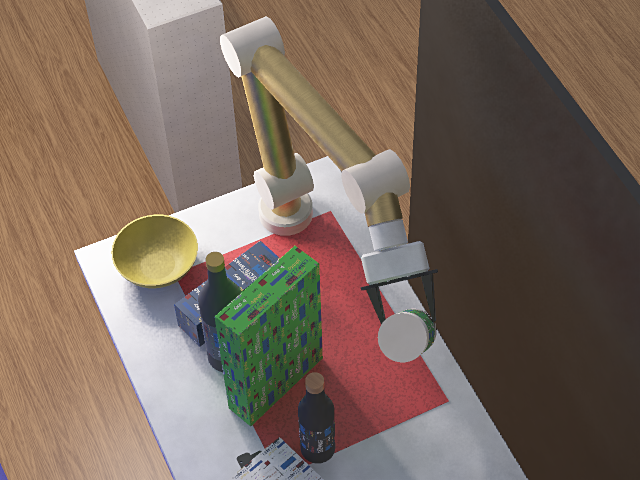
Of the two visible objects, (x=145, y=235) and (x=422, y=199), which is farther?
(x=422, y=199)

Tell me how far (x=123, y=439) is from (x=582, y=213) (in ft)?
5.221

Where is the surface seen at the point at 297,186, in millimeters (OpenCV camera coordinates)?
(-42, -99, 2556)

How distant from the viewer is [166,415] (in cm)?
242.4

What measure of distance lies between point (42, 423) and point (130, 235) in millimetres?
1009

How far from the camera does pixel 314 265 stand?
223.6cm

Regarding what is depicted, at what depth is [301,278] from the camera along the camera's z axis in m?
2.222

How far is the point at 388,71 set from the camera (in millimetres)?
4104

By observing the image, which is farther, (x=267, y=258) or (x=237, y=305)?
(x=267, y=258)

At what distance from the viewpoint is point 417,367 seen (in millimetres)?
2468

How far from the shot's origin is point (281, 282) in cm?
221.8

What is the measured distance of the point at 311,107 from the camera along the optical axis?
91.26 inches

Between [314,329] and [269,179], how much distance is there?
1.055 ft

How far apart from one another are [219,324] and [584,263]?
609mm

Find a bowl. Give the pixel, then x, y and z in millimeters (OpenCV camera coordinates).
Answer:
(154, 251), at (-314, 22, 2623)

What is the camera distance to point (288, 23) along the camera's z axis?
4.228m

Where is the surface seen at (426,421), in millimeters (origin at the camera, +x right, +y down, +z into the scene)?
(185, 316, 2407)
